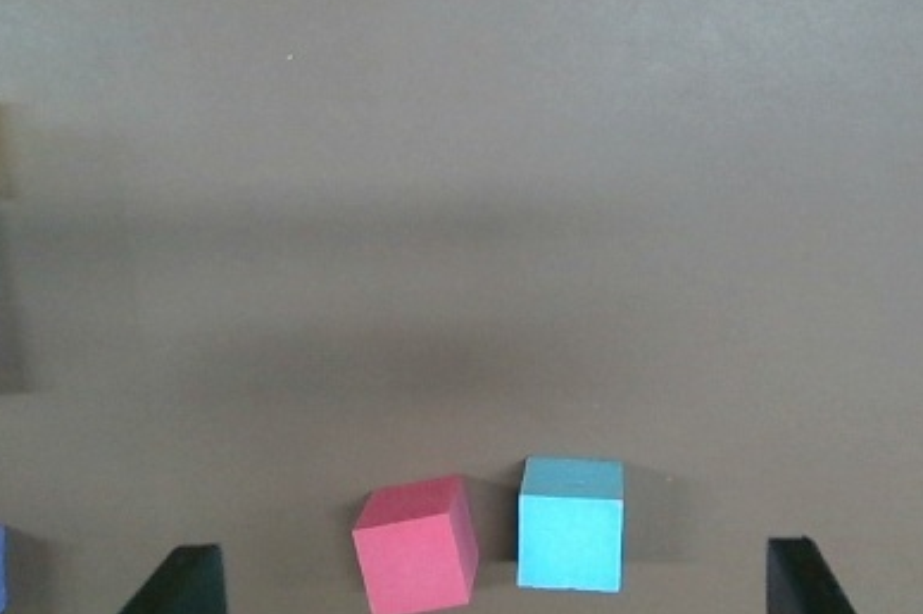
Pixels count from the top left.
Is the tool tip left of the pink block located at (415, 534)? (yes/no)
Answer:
No
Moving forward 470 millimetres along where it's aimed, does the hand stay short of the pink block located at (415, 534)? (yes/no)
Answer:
No
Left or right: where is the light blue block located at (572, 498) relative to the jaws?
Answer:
right
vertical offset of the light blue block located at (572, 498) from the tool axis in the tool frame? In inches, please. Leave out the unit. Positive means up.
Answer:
-5.9
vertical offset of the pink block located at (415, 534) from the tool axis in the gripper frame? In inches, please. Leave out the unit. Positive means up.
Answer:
-6.7
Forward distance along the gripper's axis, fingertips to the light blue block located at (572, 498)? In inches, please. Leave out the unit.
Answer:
14.3
